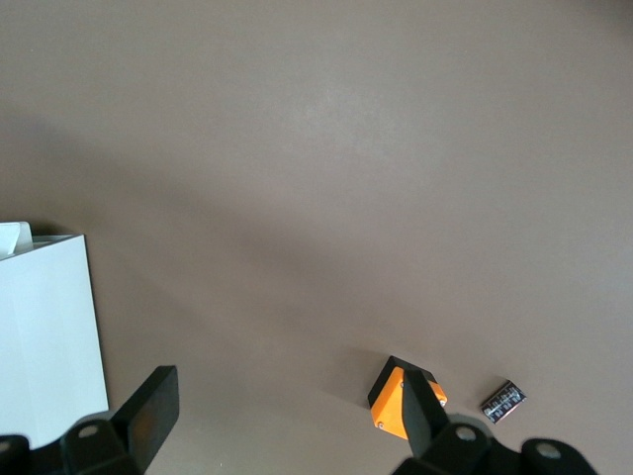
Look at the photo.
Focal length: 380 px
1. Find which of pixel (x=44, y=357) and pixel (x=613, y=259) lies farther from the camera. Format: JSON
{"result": "pixel (x=613, y=259)"}
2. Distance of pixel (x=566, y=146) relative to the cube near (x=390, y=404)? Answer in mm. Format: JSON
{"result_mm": 411}
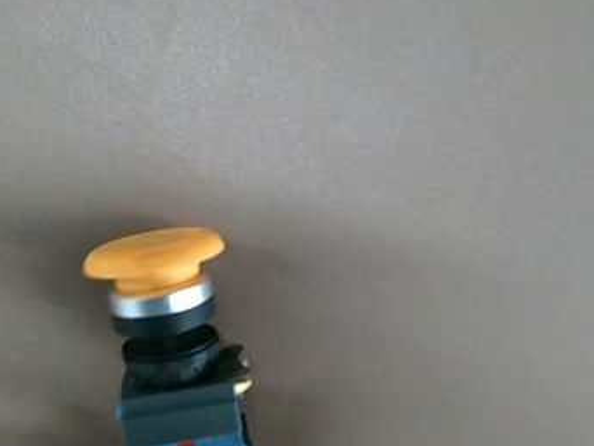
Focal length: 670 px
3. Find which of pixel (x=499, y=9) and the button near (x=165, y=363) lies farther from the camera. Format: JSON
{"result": "pixel (x=499, y=9)"}
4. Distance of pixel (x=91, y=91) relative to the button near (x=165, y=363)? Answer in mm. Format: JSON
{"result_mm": 83}
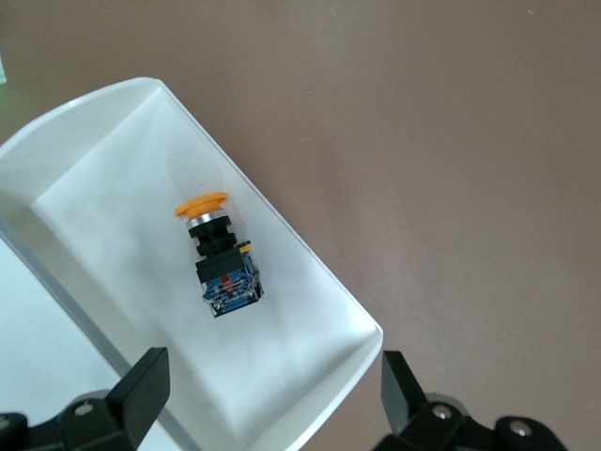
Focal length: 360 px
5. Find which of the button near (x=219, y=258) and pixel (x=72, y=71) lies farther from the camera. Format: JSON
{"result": "pixel (x=72, y=71)"}
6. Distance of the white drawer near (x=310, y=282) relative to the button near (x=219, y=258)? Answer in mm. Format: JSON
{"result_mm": 67}
